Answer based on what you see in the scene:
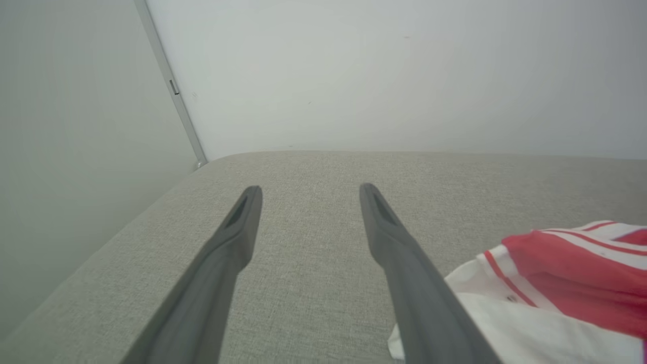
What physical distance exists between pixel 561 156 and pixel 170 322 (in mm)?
491

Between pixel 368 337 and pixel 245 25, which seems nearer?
pixel 368 337

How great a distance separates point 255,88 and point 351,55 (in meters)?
0.24

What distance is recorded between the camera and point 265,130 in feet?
2.10

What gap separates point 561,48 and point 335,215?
20.07 inches

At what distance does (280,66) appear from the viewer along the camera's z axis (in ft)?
1.80

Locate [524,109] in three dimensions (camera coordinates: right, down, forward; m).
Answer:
(0.402, -0.128, 0.477)

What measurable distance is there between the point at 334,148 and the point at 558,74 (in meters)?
0.46

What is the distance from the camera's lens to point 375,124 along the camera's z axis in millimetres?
566

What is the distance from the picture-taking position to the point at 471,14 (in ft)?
1.39

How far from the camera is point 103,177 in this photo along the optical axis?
0.47 meters

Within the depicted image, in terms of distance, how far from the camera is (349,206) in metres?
0.29

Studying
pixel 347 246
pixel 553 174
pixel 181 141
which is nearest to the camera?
pixel 347 246

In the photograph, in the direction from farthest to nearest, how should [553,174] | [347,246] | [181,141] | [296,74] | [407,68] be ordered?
[181,141] > [296,74] > [407,68] > [553,174] > [347,246]

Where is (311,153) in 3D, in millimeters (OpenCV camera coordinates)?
(-20, -38, 455)

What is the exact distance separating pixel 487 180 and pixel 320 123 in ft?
1.25

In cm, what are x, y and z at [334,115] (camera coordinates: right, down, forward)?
(3.0, -13.7, 57.7)

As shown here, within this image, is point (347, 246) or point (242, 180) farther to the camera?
point (242, 180)

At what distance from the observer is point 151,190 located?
0.57m

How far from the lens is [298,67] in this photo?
0.54m

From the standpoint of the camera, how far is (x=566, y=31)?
0.40 meters

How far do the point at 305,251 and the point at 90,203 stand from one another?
0.47 metres

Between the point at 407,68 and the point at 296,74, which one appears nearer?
the point at 407,68
